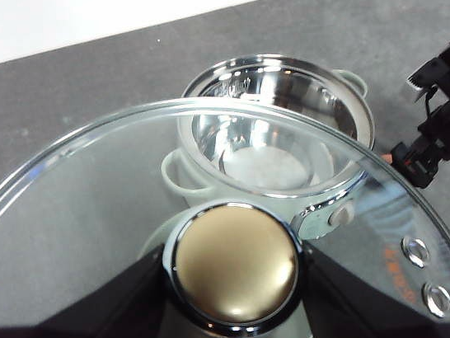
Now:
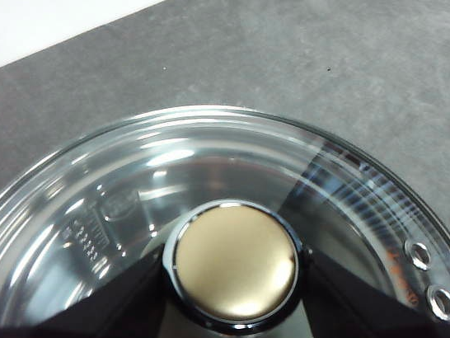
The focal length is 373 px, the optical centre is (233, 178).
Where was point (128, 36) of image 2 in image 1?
[246, 15]
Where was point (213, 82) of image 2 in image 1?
[295, 51]
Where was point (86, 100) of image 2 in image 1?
[215, 49]
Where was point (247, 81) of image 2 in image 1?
[317, 54]
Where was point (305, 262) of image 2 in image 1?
on the gripper
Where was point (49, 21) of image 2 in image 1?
out of view
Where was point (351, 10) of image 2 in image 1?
[406, 20]
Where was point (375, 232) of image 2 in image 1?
moved
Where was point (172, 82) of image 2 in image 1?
[269, 47]
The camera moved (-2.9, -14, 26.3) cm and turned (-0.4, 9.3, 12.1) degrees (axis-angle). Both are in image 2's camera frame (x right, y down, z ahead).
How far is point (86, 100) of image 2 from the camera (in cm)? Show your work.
Match in image 1: (215, 49)
Lens distortion: small
Without the rotation = (215, 49) rotated by (0.4, -9.3, -12.1) degrees = (126, 56)
Disparity in y = 56 - 100 = -44 px
Pixels from centre = 56 - 178 = -122 px
Depth = (focal length * move down - pixels from centre * move ahead) / disparity = (373 * (-14) - (-122) * 26.3) / (-44) = (-5222 - (-3208.6)) / (-44) = -2013.4 / (-44) = 45.8 cm
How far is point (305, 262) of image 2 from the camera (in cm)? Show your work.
Match in image 1: it moves with the camera, so can't triangulate
Estimated depth ≈ 12.2 cm
